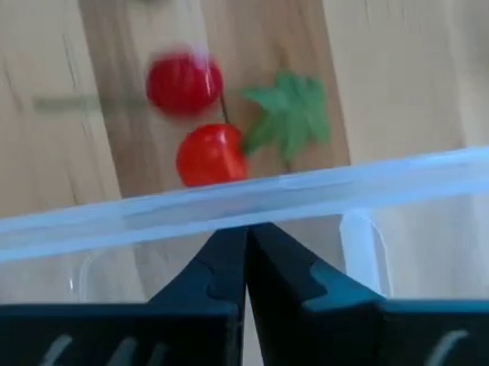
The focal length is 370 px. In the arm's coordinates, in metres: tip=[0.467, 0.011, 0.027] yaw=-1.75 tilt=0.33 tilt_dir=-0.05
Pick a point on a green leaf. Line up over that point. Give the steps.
Green leaf: at (296, 110)
Where the gripper would land: (245, 211)
Offset right in the picture ≈ 0.018 m
Offset up in the picture ≈ 0.038 m
Picture right, in the arm's axes = (cos(yaw), sin(yaw)) = (cos(-1.75), sin(-1.75)) = (-0.178, -0.984)
Picture up, in the arm's axes = (-sin(yaw), cos(yaw)) = (0.984, -0.178)
Move = offset right × picture right + offset up × picture up = 0.018 × (-0.178, -0.984) + 0.038 × (0.984, -0.178) = (0.034, -0.024) m
New position = tip + move = (0.467, 0.011) + (0.034, -0.024) = (0.501, -0.013) m
Length of the move = √(0.034² + (-0.024)²) = 0.042 m
Lined up before moving (within 0.02 m)? 0.042 ≥ 0.02, so no
